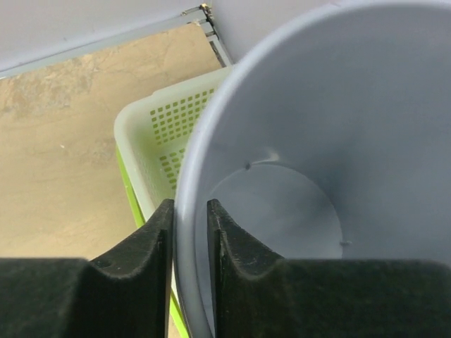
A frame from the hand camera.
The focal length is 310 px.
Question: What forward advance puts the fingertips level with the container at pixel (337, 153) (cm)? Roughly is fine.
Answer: ~7 cm

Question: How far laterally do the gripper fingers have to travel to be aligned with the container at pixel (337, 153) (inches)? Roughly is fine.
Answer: right by 4 in

